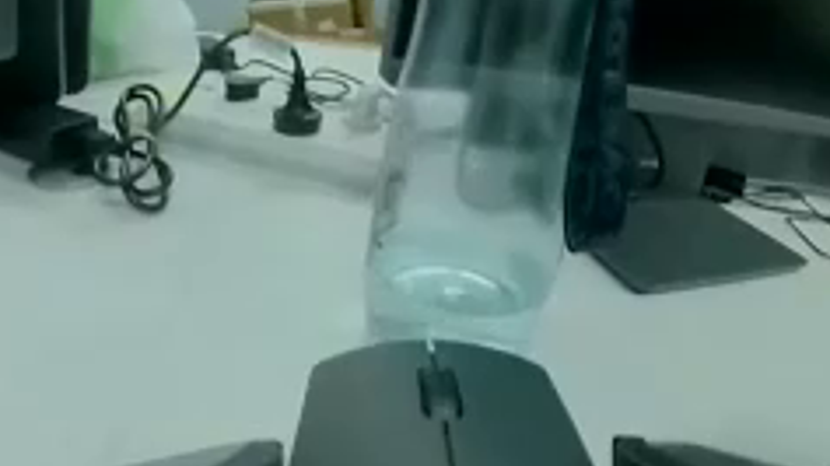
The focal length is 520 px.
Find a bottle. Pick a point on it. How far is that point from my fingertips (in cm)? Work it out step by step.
Where the fingertips would meet: pixel (478, 431), depth ≈ 11.0 cm
Bottle: pixel (467, 229), depth ≈ 19.9 cm
Forward = object depth - fingertip depth = 19.9 - 11.0 = 8.9 cm
Right of the fingertips ≈ 0.2 cm
Down from the fingertips ≈ -3.8 cm
Straight-line distance = sqrt(forward^2 + right^2 + down^2) = sqrt(8.9^2 + 0.2^2 + (-3.8)^2) = 9.7 cm
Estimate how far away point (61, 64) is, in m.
0.41
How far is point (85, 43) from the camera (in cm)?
43.5
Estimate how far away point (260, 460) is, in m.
0.08
